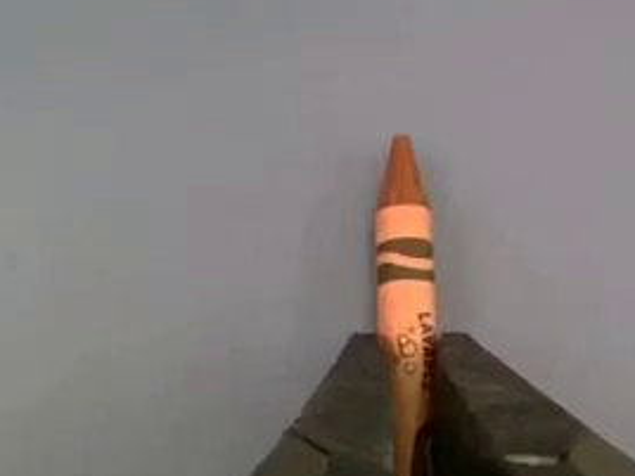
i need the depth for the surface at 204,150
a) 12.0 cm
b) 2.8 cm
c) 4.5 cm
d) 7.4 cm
a
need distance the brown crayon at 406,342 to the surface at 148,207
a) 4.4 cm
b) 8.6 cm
a
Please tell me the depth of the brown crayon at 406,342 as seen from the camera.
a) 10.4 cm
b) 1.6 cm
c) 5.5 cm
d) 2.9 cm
a
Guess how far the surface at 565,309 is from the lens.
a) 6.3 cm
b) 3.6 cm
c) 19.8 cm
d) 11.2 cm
d
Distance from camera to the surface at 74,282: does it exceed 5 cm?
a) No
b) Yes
b
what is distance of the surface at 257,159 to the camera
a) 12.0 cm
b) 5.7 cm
a
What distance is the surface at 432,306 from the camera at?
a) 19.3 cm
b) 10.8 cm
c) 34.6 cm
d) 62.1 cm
b
